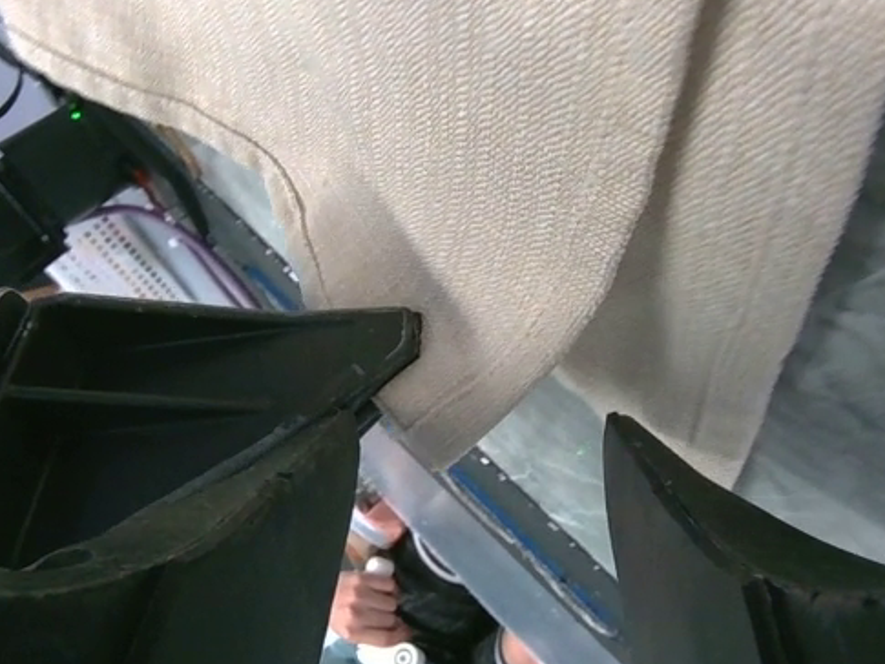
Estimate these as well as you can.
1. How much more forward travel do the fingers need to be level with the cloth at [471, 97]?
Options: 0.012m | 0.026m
0.026m
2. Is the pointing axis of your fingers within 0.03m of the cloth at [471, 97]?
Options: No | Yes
No
